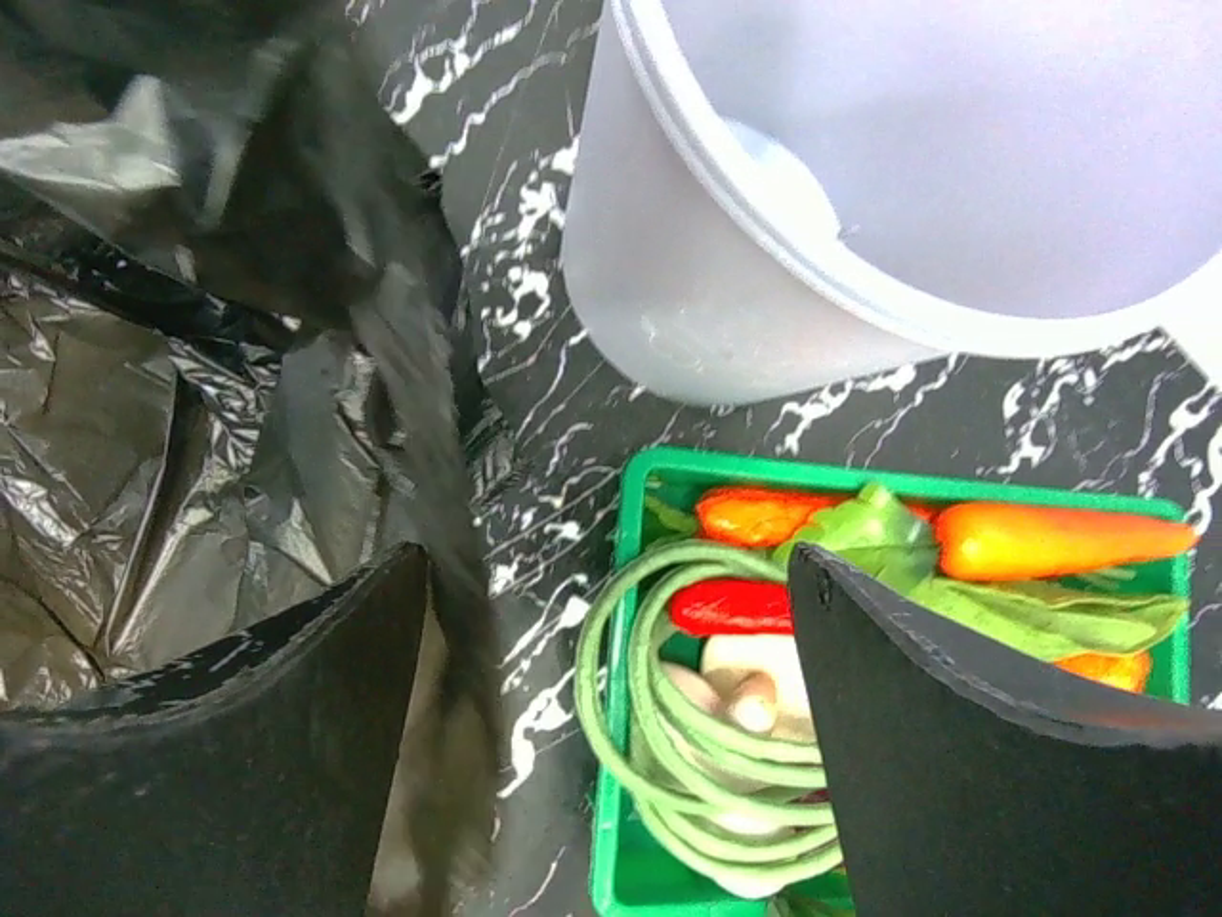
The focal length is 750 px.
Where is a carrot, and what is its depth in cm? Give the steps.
Pixel: (995, 543)
Edge pixels: (1067, 509), (1067, 574)
Apparent size = 574 − 509 = 65 px
Actual size ≈ 3.8 cm
Depth = focal length × actual size ÷ apparent size = 750 × 3.8 ÷ 65 = 43.8 cm
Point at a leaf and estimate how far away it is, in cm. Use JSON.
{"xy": [1051, 621], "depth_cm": 43.2}
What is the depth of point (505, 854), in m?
0.43
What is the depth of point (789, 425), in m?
0.49
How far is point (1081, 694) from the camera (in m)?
0.07
